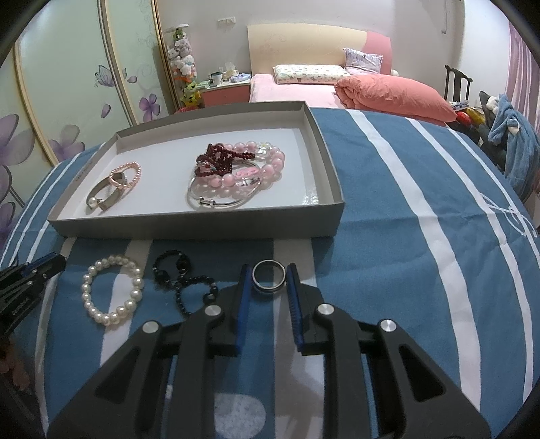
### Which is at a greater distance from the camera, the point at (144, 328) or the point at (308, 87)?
The point at (308, 87)

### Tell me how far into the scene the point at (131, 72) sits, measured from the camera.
103.4 centimeters

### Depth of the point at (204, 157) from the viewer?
20.4 centimeters

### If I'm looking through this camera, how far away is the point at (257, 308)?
12.0 centimeters

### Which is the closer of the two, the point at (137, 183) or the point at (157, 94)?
The point at (137, 183)

